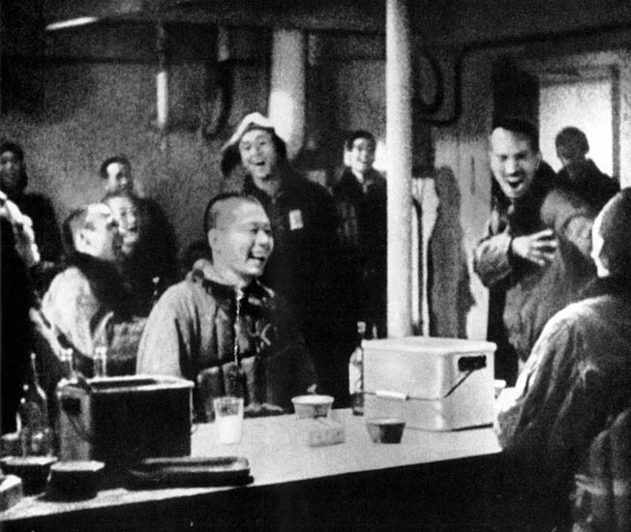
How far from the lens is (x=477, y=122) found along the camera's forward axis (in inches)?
151

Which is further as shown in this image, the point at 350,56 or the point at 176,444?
the point at 350,56

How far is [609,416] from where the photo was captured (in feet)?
11.4

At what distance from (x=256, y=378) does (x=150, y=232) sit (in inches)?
28.5

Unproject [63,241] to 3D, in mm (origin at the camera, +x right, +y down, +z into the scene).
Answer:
(-881, -86, 3303)

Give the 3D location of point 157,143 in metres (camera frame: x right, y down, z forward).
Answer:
(-0.58, -0.45, 3.44)

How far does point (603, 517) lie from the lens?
3.47 metres

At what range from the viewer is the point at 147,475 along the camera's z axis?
8.45 feet

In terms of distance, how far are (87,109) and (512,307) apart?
1803 millimetres

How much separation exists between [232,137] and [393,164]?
26.8 inches

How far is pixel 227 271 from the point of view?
3.67 m

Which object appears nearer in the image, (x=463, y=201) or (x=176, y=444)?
(x=176, y=444)

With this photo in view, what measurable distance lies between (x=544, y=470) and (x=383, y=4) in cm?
193

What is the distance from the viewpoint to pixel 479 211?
12.6 feet

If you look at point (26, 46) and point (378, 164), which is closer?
point (26, 46)

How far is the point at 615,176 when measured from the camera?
11.5 ft

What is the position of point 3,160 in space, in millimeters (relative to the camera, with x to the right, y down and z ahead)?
(-1061, -360, 3213)

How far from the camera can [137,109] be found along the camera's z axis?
340 cm

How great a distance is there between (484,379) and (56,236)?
5.29 ft

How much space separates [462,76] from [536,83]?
32cm

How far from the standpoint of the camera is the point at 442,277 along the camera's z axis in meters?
3.96
